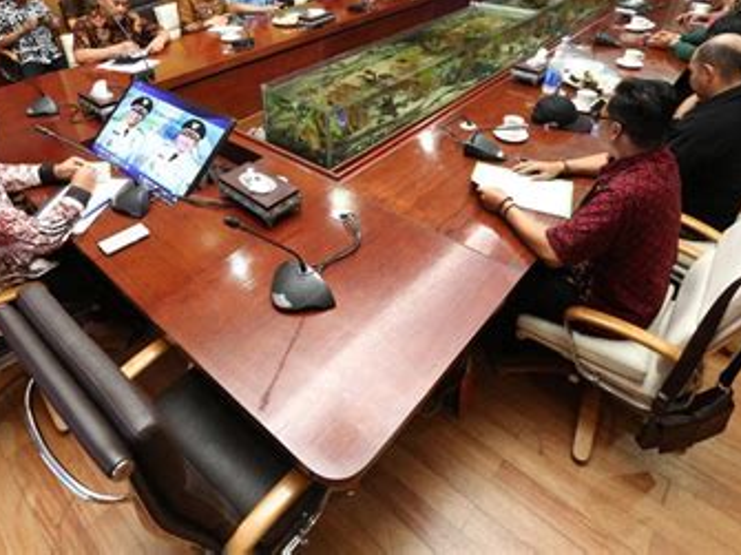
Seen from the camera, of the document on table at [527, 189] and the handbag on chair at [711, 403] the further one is the document on table.
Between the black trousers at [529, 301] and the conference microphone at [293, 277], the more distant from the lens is the black trousers.
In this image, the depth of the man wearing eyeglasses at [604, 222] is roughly 1.42 m.
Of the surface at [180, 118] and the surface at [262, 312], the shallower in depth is the surface at [262, 312].
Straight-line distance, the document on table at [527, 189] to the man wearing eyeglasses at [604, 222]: 0.31 m.
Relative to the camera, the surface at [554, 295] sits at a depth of 1.68 m.
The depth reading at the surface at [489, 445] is 1.79 m.
